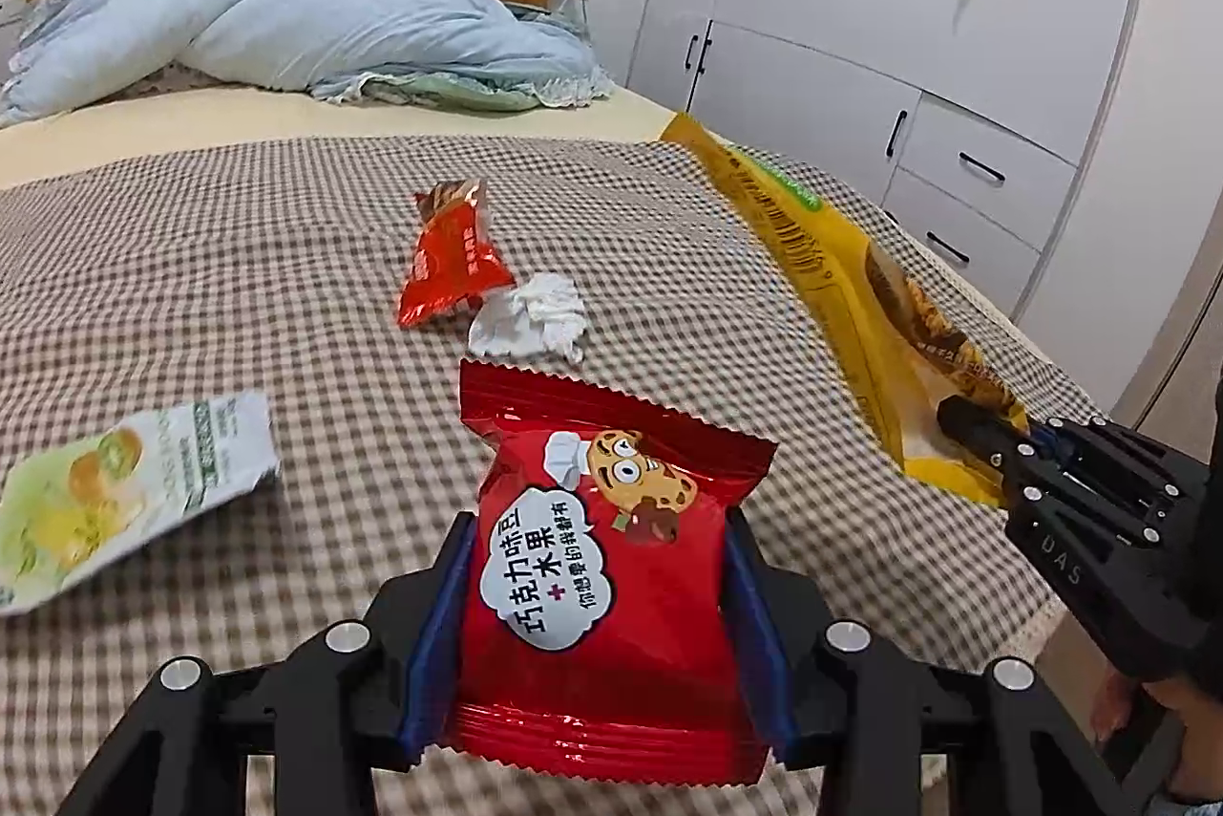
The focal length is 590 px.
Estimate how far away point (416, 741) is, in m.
0.063
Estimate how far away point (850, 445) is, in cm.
38.5
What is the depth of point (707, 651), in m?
0.090
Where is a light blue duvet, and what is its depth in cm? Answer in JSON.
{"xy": [317, 25], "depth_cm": 86.3}
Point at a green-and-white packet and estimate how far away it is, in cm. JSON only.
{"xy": [116, 493], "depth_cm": 21.3}
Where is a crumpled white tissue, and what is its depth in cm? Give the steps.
Location: (532, 326)
Opposite edges: (477, 314), (589, 320)
Apparent size = √((589 − 477)² + (320 − 314)²) = 112 px
Real size ≈ 7.5 cm
Depth = focal length × real size ÷ apparent size = 590 × 7.5 ÷ 112 = 39.5 cm
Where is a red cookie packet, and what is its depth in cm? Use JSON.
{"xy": [603, 579], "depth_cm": 9.4}
